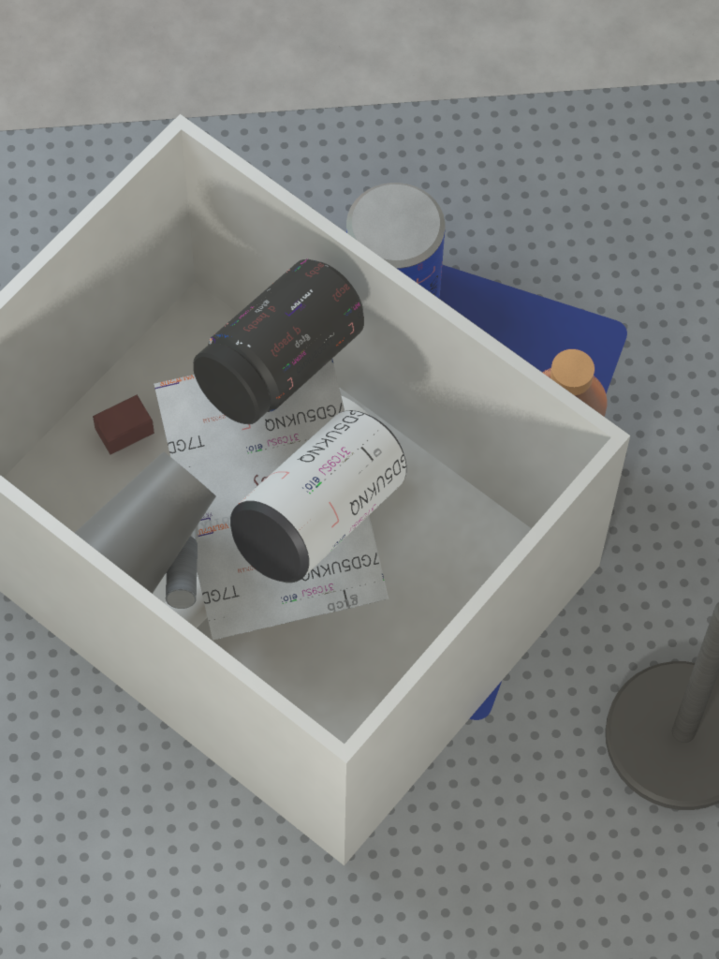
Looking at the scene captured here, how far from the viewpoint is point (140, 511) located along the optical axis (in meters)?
1.75

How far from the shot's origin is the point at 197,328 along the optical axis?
2023 mm

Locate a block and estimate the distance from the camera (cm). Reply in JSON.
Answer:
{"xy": [124, 424], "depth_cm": 195.9}

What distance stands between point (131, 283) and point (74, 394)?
0.10 meters

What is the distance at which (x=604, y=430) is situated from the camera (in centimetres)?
174.7

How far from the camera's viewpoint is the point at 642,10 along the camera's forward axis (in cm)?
322.4

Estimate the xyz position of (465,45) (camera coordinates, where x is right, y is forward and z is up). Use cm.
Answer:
(13.1, 319.8, 53.4)

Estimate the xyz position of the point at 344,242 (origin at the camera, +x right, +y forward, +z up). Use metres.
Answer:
(-0.011, 1.807, 0.165)

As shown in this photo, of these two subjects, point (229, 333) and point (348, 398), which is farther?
point (348, 398)

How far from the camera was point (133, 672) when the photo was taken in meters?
1.84

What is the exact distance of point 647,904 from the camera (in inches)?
72.17

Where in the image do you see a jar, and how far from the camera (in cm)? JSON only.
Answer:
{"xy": [279, 341], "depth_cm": 176.5}

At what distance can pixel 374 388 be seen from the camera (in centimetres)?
195.7

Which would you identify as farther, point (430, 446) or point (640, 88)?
point (640, 88)

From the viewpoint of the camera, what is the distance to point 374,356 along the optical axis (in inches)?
75.31

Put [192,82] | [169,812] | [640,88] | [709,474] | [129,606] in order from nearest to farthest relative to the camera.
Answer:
[129,606] → [169,812] → [709,474] → [640,88] → [192,82]

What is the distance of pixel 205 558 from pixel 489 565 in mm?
234

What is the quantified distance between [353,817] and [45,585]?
27.3 centimetres

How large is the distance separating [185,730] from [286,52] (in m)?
1.50
